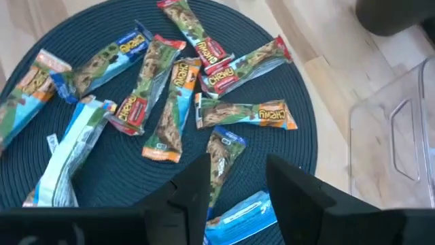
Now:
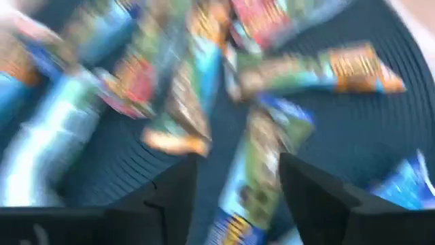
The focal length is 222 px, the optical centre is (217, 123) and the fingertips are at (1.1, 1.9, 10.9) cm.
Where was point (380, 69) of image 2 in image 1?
[286, 115]
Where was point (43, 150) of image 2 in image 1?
[67, 155]
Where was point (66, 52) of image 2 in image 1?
[81, 85]
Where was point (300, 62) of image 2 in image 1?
[241, 108]
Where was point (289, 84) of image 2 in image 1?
[233, 122]
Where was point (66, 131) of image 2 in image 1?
[82, 141]
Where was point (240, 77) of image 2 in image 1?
[203, 115]
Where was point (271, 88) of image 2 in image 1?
[222, 123]
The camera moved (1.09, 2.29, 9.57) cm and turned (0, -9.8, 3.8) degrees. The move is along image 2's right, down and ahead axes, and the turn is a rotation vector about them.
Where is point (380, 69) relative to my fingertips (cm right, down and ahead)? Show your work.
In image 1: (286, 115)
Lens distortion: too large to triangulate
Depth ≈ 15.5 cm
Right of the camera ≈ 11.6 cm
Down from the camera ≈ -3.9 cm
From the fingertips = (right, down, depth) − fingertips = (11.6, -3.9, 15.5) − (1.1, 1.9, 10.9) = (10.5, -5.8, 4.6) cm
Is that point where the fingertips would close? no
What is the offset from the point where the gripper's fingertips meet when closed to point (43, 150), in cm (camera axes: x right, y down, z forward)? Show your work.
In image 1: (67, 155)
Lens distortion: small
With the camera's turn undone = (67, 155) rotated by (0, 9.8, -3.8) degrees = (119, 160)
Parallax in x = 119 − 43 = 76 px
Pixels from centre = 119 − 217 = -98 px
Depth = (focal length × move right − pixels from centre × move ahead) / parallax = (222 × 1.09 − (-98) × 9.57) / 76 = (241.98 − (-937.86)) / 76 = 1179.84 / 76 = 15.5 cm
Right of the camera ≈ -12.3 cm
Down from the camera ≈ 1.9 cm
From the fingertips = (right, down, depth) − fingertips = (-12.3, 1.9, 15.5) − (1.1, 1.9, 10.9) = (-13.4, 0.0, 4.6) cm
Is that point where the fingertips would close? no
